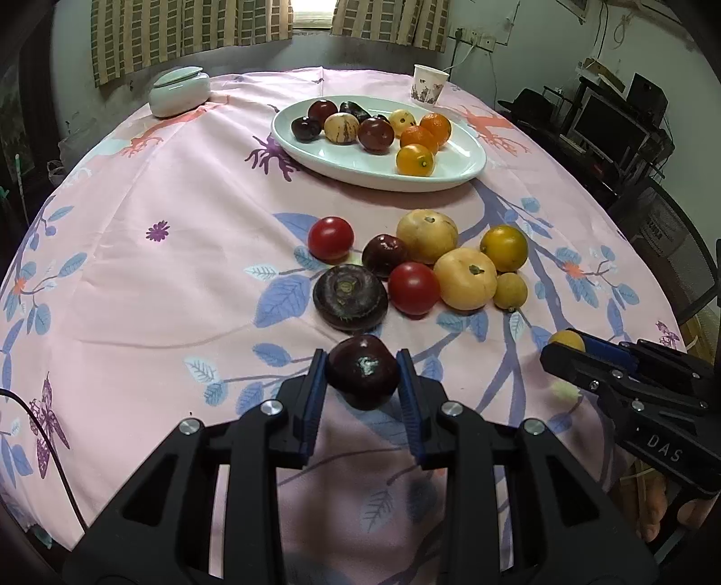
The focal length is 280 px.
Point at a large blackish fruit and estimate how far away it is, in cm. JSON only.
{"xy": [361, 368], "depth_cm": 10.5}
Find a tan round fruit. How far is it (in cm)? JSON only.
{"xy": [464, 271], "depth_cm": 16.7}
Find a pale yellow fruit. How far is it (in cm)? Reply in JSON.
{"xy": [512, 291], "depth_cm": 17.5}
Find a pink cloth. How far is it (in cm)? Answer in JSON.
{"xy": [158, 285], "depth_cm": 16.3}
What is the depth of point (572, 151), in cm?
78.0
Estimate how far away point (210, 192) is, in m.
0.228
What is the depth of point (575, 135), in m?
1.031
